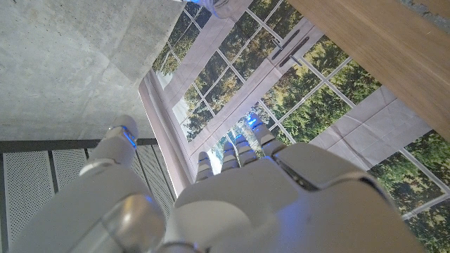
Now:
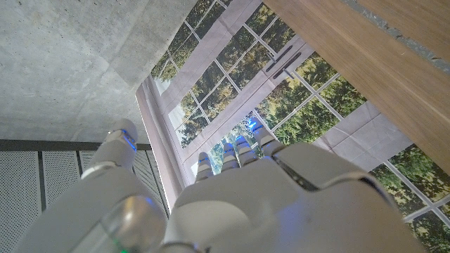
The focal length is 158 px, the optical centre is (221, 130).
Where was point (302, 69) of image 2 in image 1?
[311, 54]
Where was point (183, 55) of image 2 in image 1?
[184, 46]
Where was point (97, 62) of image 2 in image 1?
[97, 58]
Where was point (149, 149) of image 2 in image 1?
[155, 143]
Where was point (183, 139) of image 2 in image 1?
[189, 133]
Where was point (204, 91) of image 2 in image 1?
[207, 83]
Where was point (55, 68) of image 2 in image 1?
[56, 67]
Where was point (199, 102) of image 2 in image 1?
[203, 95]
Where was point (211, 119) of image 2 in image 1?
[216, 112]
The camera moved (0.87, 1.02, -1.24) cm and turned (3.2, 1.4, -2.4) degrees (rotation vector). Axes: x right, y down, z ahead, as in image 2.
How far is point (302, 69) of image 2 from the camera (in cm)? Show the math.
Match in image 1: (311, 54)
Lens distortion: small, but non-square pixels can throw off triangulation
Depth by eye ≈ 58.3 cm
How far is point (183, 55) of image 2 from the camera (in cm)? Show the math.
Match in image 1: (184, 46)
Lens distortion: small, but non-square pixels can throw off triangulation
Depth by eye ≈ 91.5 cm
